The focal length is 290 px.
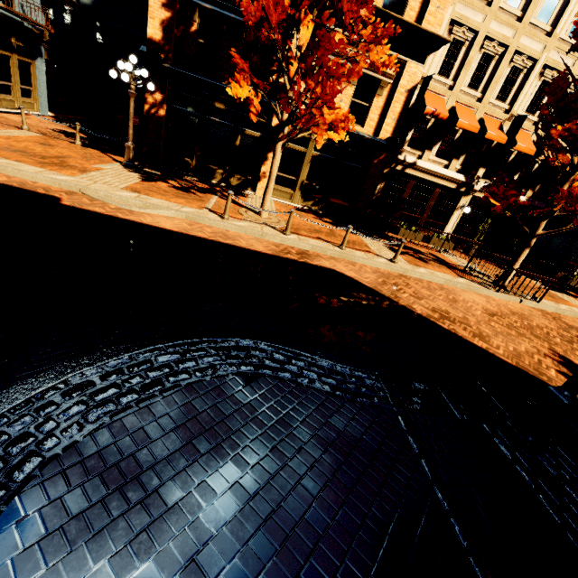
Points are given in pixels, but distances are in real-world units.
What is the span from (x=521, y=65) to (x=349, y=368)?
1731cm

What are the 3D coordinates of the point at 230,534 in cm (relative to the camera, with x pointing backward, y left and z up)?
(-214, 43, -181)

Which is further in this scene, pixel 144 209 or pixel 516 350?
pixel 144 209

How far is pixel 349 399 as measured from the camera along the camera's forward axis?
3672 mm

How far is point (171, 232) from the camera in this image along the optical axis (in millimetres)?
7203

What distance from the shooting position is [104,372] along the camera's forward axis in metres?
3.11

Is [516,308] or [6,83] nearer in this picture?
[516,308]

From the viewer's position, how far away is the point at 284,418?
10.6 ft

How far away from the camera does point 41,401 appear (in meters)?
2.65

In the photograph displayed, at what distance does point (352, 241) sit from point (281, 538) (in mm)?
10318

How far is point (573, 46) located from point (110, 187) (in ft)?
50.1

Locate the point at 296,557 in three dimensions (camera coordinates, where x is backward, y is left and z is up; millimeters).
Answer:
(-2109, -56, -1961)

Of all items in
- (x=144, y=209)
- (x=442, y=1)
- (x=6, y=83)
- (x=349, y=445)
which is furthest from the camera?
(x=6, y=83)

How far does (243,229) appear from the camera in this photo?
8.69 meters

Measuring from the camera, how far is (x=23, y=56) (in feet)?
50.0

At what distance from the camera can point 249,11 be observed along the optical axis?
700 centimetres

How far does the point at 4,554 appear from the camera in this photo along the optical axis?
71.1 inches

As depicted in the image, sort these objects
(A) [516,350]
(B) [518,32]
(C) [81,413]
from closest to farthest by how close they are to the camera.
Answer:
(C) [81,413], (A) [516,350], (B) [518,32]

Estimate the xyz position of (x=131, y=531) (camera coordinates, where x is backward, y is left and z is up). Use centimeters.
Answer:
(-204, 112, -172)

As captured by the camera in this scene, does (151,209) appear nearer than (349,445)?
No

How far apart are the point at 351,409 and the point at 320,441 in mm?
699

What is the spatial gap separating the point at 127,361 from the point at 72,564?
1.81m

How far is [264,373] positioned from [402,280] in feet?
22.5
